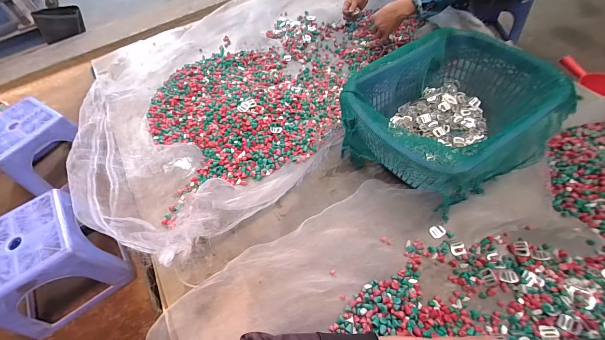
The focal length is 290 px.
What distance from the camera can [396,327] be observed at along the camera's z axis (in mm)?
526

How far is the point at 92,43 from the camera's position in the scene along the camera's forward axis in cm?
157.2

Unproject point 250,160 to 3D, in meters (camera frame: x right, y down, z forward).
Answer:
(-0.146, -0.026, 0.795)

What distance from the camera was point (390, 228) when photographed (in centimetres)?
66.6

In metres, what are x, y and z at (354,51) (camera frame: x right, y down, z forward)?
(0.192, -0.437, 1.054)

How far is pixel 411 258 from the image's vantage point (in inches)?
24.53

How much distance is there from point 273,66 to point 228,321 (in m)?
0.855

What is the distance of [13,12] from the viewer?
1680 mm

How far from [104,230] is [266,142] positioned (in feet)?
1.415

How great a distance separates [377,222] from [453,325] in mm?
243

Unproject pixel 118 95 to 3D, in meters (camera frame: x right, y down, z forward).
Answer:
(-0.659, -0.268, 1.024)

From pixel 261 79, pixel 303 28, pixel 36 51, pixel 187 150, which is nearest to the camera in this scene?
pixel 187 150

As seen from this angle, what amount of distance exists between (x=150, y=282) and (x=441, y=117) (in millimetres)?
867

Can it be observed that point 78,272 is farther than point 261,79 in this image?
No

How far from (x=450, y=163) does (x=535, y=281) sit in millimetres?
290

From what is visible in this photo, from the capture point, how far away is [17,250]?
64.5 centimetres

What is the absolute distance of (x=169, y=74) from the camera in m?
1.093

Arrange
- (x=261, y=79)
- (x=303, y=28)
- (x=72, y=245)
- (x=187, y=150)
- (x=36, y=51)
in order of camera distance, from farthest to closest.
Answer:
(x=36, y=51)
(x=303, y=28)
(x=261, y=79)
(x=187, y=150)
(x=72, y=245)

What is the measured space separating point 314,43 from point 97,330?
1.157 metres

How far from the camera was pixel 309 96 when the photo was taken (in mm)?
934

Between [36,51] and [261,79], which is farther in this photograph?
[36,51]

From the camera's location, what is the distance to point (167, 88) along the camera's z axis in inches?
39.88

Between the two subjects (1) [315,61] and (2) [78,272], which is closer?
(2) [78,272]
